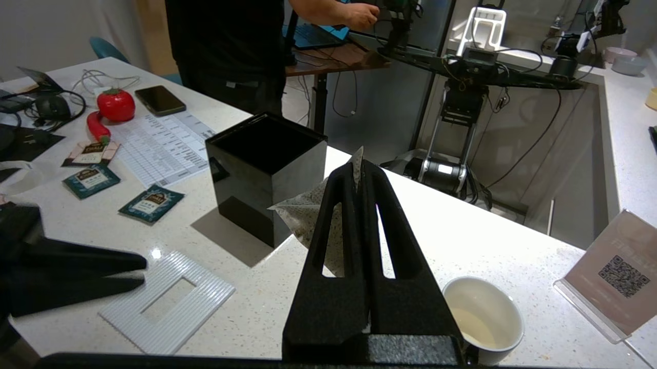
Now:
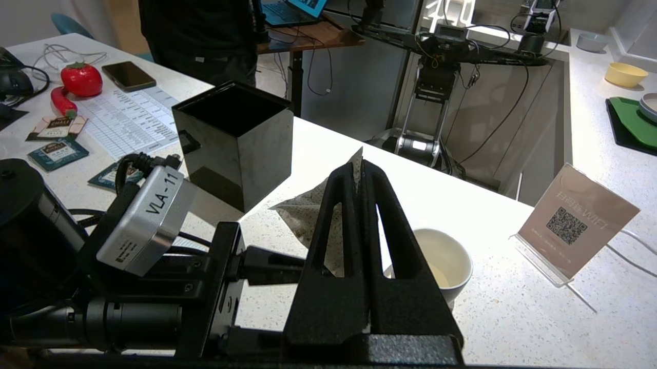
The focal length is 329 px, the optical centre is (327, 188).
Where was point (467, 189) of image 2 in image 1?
[505, 226]
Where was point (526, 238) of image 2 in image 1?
[574, 285]
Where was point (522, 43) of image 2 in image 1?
[553, 66]
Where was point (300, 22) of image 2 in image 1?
[325, 44]
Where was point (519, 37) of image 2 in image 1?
[551, 60]
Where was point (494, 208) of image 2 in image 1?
[535, 248]
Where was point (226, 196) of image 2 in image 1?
[255, 230]
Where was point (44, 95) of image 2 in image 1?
[80, 119]
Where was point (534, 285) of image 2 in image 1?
[586, 340]
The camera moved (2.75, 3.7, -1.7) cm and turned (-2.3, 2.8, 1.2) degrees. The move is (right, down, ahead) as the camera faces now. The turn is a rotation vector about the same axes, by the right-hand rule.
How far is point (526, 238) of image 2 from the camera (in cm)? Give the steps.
Match in image 1: (574, 285)
Lens distortion: small
With the camera's turn undone = (574, 285) rotated by (2.3, -2.8, -1.2) degrees = (549, 263)
Disparity in y = 263 - 238 = 25 px
Pixels from centre = 263 - 188 = 75 px
Depth = (focal length * move down - pixels from centre * move ahead) / disparity = (329 * 3.7 - 75 * (-1.7)) / 25 = (1217.3 - (-127.5)) / 25 = 1344.8 / 25 = 53.8 cm
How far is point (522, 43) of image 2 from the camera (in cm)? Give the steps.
Match in image 1: (553, 66)
Lens distortion: small
With the camera's turn undone = (553, 66) rotated by (2.3, -2.8, -1.2) degrees = (531, 50)
Disparity in x = 531 - 522 = 9 px, too small to triangulate
Depth: about 116.6 cm
